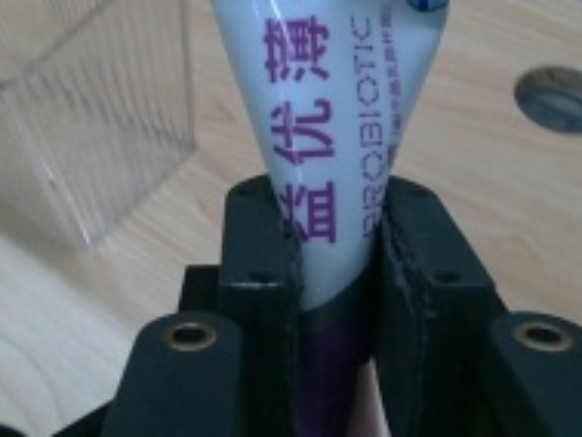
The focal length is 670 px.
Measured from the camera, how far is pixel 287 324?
0.08 meters

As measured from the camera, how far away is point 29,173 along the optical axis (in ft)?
0.79

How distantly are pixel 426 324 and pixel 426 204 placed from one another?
0.91 inches

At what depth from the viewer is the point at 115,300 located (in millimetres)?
277

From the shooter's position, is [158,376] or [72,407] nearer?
[158,376]

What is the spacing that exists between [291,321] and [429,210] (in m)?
0.03

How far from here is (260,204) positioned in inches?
3.67

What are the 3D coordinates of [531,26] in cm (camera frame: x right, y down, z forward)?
(13.5, -10.9, 37.7)

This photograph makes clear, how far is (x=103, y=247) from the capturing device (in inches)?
11.47

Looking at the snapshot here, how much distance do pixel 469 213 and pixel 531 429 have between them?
9.81 inches

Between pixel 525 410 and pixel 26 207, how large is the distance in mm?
259

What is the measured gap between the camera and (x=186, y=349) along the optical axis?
69mm

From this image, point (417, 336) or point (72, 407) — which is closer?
point (417, 336)

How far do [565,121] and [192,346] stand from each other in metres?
0.31

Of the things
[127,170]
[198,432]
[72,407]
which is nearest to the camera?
[198,432]

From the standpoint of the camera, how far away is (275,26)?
7.7 centimetres

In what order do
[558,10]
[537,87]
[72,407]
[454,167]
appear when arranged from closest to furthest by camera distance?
[72,407], [454,167], [537,87], [558,10]

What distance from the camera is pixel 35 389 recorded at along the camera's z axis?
0.26 m

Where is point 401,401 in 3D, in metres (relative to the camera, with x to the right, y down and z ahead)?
(0.014, 0.023, 0.084)

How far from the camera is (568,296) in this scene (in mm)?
281

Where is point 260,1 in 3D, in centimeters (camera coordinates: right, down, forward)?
(-0.4, -2.5, 7.7)
